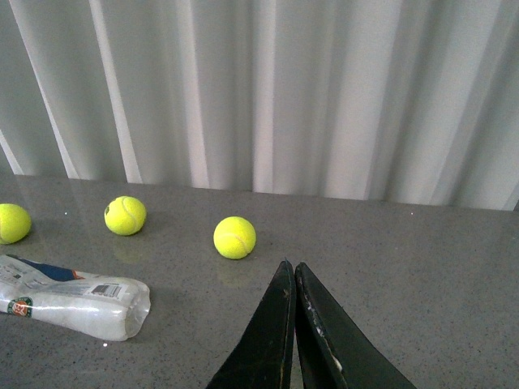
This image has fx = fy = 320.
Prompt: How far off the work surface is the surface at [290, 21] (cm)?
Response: 33.4 cm.

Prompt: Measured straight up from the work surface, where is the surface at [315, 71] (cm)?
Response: 25.1 cm.

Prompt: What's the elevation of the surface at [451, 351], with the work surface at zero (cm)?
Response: 0.0 cm.

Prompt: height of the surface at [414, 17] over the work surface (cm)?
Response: 34.5 cm.

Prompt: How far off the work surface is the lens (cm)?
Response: 35.0 cm.

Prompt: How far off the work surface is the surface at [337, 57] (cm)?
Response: 27.7 cm.

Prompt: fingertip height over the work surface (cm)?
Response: 28.0 cm.

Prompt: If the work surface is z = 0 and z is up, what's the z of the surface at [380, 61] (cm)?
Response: 27.6 cm.

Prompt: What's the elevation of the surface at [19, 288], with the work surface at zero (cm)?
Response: 8.2 cm.

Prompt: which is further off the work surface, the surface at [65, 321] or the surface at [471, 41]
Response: The surface at [471, 41].

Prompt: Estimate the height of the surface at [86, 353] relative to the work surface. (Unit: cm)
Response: 0.0 cm.

